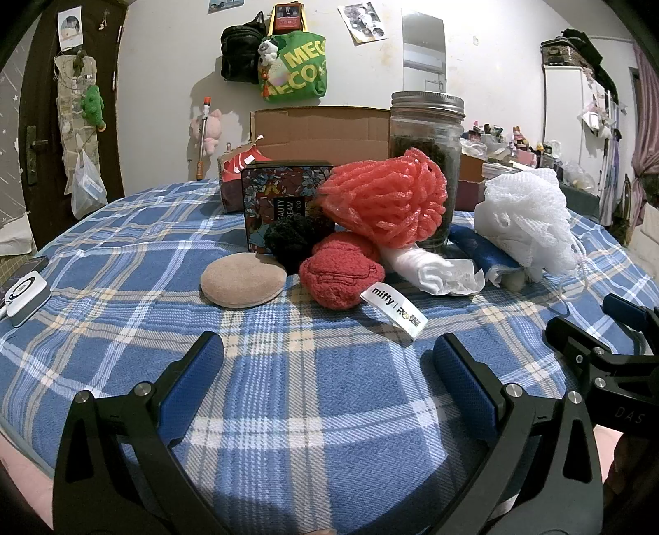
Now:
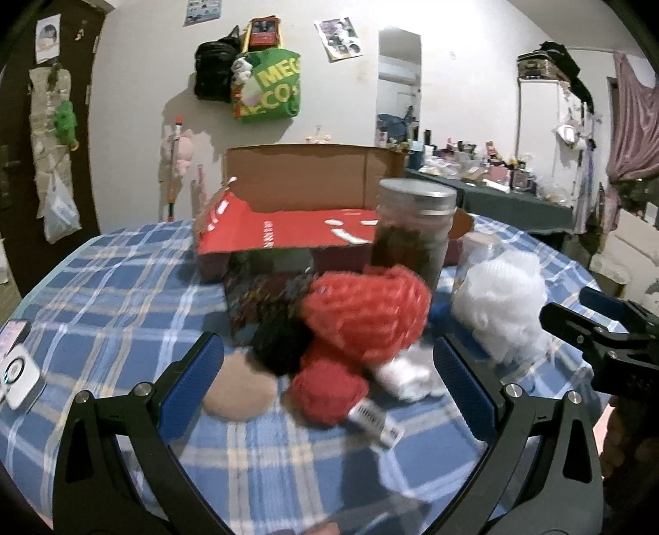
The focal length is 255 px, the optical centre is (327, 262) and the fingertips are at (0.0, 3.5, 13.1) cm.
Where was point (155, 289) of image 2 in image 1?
[177, 221]
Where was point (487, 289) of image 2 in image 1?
[506, 192]
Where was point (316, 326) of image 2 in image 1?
[329, 207]
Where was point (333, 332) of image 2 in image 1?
[346, 208]
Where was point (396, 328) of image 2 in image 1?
[411, 199]
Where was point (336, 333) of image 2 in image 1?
[349, 209]
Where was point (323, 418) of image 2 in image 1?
[331, 294]
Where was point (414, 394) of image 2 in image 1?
[436, 287]
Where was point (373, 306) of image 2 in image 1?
[386, 175]
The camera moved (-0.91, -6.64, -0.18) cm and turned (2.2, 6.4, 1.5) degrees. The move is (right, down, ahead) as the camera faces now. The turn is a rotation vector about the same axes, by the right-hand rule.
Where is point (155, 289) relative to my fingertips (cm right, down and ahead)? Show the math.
Match in image 1: (177, 221)
Lens distortion: too large to triangulate
Depth by eye ≈ 24.4 cm
Right of the camera ≈ -19.9 cm
Down from the camera ≈ 3.2 cm
From the fingertips = (right, down, depth) - fingertips = (-19.9, 3.2, 24.4) - (0.0, 3.5, 13.1) = (-19.9, -0.3, 11.3) cm
Would closing now pinch that exact spot? no
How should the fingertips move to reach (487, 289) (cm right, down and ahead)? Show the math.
Match in image 1: (506, 192)
Lens distortion: too large to triangulate
Depth by eye ≈ 15.9 cm
Right of the camera ≈ 11.8 cm
Down from the camera ≈ 2.0 cm
From the fingertips = (right, down, depth) - fingertips = (11.8, 2.0, 15.9) - (0.0, 3.5, 13.1) = (11.8, -1.5, 2.8) cm
Would closing now pinch that exact spot? no
